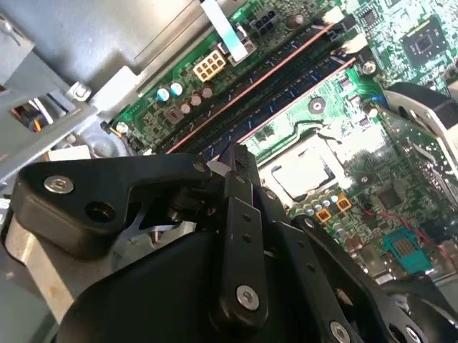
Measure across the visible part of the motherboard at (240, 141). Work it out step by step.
Actual size ≈ 19.6 cm
Opposite edges: (128, 141), (446, 141)
Apparent size = 446 - 128 = 318 px
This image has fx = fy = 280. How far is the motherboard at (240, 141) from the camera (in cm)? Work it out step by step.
Depth = focal length × actual size / apparent size = 280 × 19.6 / 318 = 17.3 cm
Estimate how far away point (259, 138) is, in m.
0.208
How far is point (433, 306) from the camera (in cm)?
18.5
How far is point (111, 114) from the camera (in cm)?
20.9
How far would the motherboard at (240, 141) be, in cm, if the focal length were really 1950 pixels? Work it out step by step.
Depth = focal length × actual size / apparent size = 1950 × 19.6 / 318 = 120.2 cm
